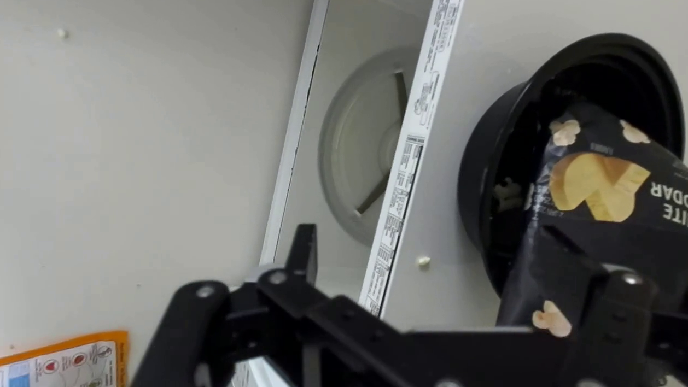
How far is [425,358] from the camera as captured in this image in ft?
0.247

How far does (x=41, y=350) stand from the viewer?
1.514 ft

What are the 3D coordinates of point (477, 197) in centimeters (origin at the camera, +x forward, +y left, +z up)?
(23.6, -7.9, -0.2)

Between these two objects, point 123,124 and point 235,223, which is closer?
point 123,124

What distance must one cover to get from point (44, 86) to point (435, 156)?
15.88 inches

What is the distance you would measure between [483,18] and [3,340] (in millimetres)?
571

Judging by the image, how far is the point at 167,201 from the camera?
48.9cm

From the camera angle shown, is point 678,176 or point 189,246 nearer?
point 678,176

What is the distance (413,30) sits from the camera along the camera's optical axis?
1.715 feet

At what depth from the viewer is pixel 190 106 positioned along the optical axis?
0.477m

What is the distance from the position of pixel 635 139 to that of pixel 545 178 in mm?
58

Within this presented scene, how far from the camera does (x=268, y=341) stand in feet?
0.380

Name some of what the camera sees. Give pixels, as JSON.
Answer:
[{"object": "glass turntable", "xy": [361, 154]}]

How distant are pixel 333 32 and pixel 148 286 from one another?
0.388 metres

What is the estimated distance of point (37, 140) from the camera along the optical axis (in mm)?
420

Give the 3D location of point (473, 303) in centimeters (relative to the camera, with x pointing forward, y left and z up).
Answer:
(30.2, -9.8, -8.3)

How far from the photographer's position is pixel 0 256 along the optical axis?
428 mm

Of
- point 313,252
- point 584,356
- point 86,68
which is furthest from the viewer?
point 86,68
